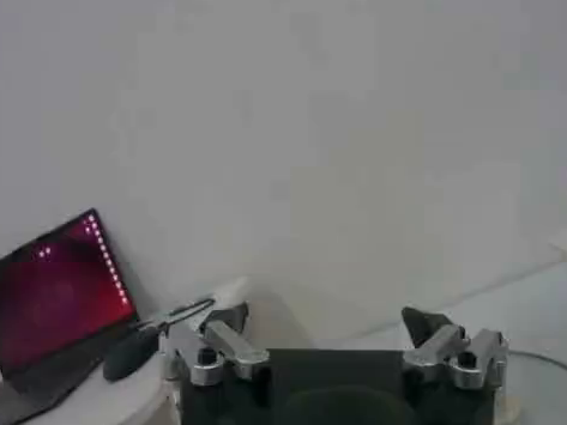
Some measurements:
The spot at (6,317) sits 89.7 cm from the camera.
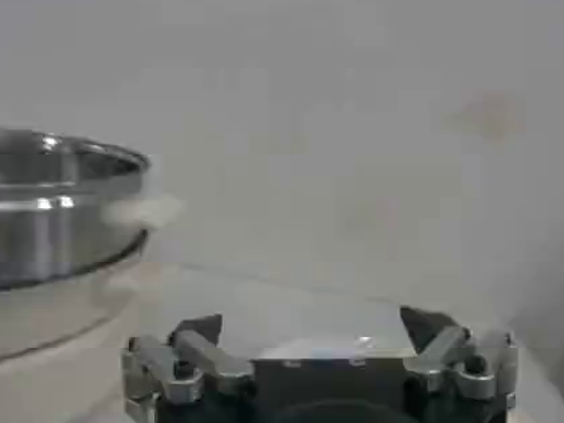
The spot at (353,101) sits 55.2 cm from the camera.
